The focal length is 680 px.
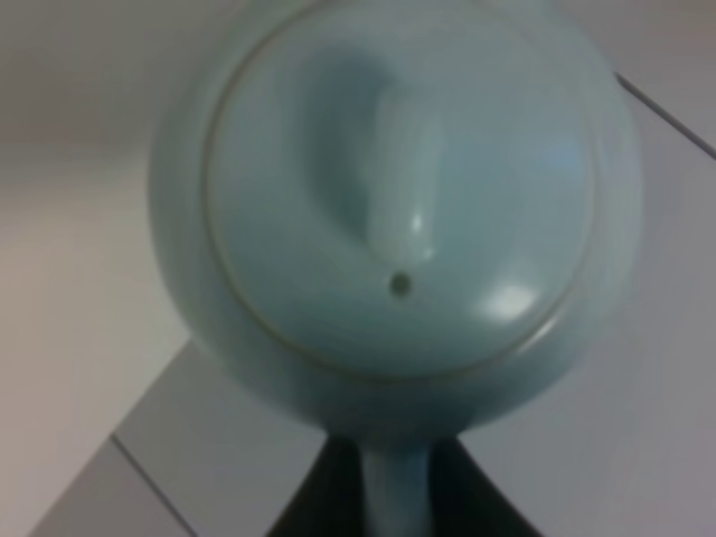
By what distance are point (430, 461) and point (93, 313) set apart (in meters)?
0.193

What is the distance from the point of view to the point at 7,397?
0.258m

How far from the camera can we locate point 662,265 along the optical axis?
0.363 m

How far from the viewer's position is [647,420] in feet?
1.228

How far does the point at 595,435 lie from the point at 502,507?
31.3 cm

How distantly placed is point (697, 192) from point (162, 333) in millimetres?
274

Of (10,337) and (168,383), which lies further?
(168,383)

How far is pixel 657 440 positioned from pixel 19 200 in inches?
13.13

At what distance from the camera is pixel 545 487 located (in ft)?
1.263

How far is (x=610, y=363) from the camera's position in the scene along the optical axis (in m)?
0.373

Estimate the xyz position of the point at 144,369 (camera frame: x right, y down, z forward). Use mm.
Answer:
(-100, 46, 317)

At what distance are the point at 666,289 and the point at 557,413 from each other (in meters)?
0.088

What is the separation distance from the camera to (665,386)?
0.371 m

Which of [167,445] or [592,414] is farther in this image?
[167,445]

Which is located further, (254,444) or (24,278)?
(254,444)

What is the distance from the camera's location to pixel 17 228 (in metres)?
0.209

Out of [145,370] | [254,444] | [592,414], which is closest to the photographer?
[145,370]

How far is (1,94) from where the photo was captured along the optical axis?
0.182 metres

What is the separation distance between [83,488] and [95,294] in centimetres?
24.2

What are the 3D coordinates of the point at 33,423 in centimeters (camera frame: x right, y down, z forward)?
(-13.5, 6.3, 28.4)

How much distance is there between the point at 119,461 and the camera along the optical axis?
0.442 meters

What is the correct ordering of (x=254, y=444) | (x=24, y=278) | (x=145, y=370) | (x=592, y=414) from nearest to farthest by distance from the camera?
(x=24, y=278)
(x=145, y=370)
(x=592, y=414)
(x=254, y=444)

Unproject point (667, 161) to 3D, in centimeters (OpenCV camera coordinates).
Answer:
(15.8, -5.6, 35.5)
